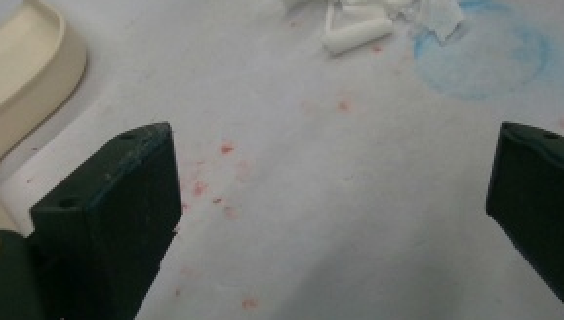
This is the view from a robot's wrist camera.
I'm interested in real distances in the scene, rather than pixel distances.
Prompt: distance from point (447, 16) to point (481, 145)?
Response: Looks like 56 mm.

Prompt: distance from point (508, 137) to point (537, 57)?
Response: Looks like 72 mm.

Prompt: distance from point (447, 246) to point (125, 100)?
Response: Looks like 147 mm.

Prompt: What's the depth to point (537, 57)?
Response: Its depth is about 139 mm.

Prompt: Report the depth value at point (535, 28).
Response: That's 146 mm.

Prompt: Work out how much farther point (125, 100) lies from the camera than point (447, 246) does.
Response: Just about 77 mm.

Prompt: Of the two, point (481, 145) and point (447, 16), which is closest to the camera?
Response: Point (481, 145) is closer to the camera.

